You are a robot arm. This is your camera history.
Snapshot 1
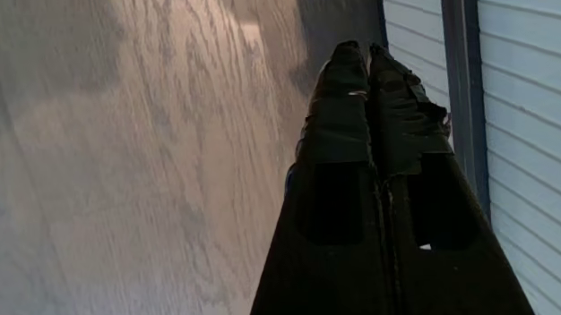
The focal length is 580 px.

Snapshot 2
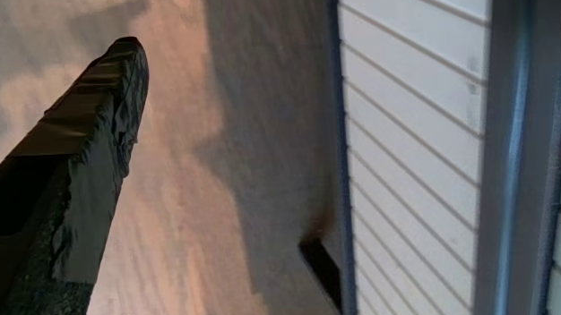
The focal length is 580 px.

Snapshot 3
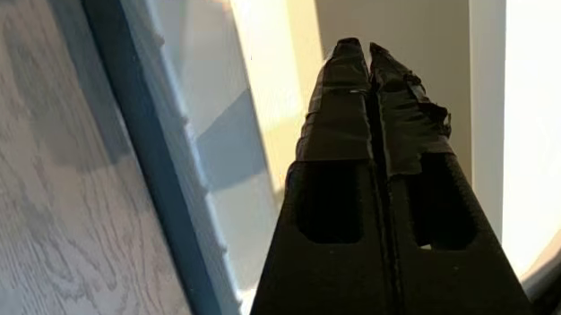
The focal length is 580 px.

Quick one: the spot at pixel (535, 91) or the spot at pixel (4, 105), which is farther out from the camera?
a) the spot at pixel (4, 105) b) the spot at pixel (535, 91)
a)
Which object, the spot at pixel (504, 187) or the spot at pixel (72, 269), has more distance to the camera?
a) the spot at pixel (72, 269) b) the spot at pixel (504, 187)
a)
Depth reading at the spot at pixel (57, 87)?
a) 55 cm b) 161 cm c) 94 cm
a)
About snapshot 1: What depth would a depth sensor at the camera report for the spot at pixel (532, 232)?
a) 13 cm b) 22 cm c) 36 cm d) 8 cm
c)
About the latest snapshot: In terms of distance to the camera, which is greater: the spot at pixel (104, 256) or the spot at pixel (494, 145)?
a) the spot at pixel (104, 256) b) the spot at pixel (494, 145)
a)
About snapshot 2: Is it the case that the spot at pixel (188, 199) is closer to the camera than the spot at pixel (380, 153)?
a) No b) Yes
a)
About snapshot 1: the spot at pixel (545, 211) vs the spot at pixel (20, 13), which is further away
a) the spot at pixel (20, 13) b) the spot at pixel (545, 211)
a)
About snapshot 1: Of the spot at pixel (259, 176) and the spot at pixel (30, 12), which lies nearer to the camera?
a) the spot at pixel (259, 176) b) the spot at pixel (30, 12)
b)
